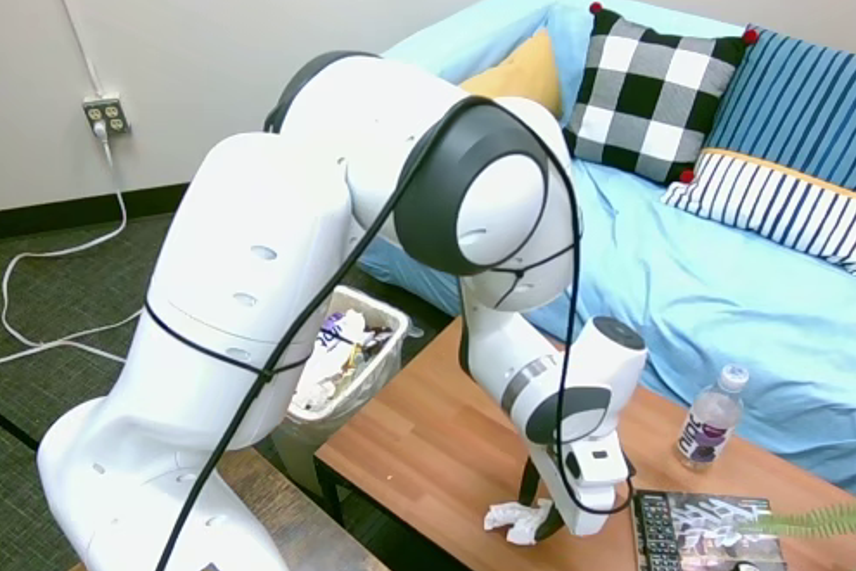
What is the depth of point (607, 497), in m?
0.807
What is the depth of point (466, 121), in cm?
37.5
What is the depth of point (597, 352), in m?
0.739
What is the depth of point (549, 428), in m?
0.719
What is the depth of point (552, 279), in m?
0.550
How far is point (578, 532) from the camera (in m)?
0.822
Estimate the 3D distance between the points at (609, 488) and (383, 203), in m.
0.545
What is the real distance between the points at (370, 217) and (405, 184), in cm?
5.0
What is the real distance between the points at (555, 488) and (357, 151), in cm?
59.5
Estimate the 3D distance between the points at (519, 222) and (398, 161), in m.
0.078
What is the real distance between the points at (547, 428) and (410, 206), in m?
0.405
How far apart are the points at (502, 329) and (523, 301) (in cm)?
20.6
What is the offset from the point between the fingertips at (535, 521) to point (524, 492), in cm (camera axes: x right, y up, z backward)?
-1.4, 4.1, -0.7
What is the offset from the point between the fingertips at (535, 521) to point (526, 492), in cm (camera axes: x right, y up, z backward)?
-1.2, 4.2, -0.2
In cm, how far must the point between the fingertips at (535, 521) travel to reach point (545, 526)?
5.4
